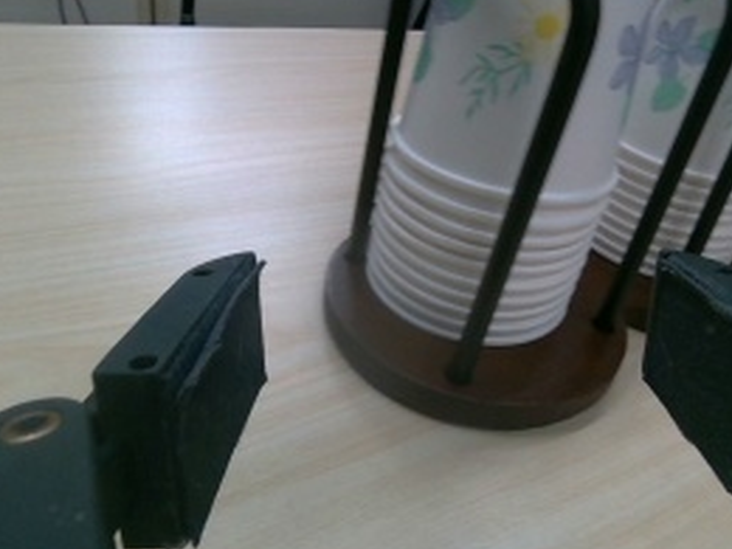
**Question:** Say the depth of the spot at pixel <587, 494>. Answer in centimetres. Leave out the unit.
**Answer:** 16.8

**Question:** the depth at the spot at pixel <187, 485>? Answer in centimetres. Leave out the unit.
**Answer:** 7.0

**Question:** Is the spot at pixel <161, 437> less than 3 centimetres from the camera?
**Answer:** no

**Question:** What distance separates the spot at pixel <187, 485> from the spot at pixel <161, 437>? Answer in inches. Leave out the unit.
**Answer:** 0.3

